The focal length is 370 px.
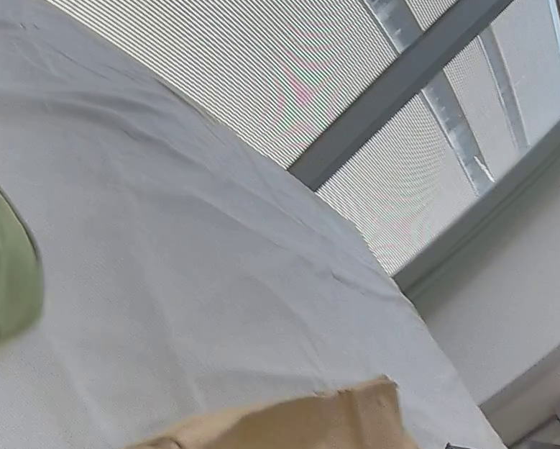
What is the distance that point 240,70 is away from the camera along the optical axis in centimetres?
123.7

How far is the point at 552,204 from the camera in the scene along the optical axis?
6.064ft

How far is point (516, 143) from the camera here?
1.900 m

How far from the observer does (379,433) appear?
1.158 ft

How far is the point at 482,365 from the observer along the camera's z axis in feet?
5.854

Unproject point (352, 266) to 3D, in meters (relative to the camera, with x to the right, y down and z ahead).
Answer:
(0.201, 0.114, 1.015)

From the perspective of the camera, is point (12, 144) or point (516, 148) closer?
point (12, 144)

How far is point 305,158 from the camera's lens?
5.203ft

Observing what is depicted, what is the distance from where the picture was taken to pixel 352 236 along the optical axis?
1470 mm

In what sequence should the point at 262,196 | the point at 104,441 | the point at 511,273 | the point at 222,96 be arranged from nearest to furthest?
1. the point at 104,441
2. the point at 262,196
3. the point at 222,96
4. the point at 511,273

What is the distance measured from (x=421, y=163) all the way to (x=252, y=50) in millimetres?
970

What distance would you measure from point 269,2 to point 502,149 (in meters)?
1.485

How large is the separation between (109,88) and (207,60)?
0.641 metres

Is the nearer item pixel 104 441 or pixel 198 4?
pixel 104 441

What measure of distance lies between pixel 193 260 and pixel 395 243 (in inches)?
69.60

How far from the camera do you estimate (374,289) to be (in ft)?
3.332

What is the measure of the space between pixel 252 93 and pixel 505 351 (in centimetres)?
177.9

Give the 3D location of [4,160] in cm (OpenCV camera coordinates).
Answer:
(-22.9, -5.9, 26.6)

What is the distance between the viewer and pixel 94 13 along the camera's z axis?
0.923m

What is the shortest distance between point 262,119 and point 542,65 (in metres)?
1.525

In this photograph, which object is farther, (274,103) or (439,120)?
(439,120)

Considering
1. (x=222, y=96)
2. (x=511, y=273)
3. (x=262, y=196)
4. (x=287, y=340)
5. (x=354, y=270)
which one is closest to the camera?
(x=287, y=340)

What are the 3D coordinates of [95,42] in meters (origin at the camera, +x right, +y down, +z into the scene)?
(-0.431, -0.443, 0.790)
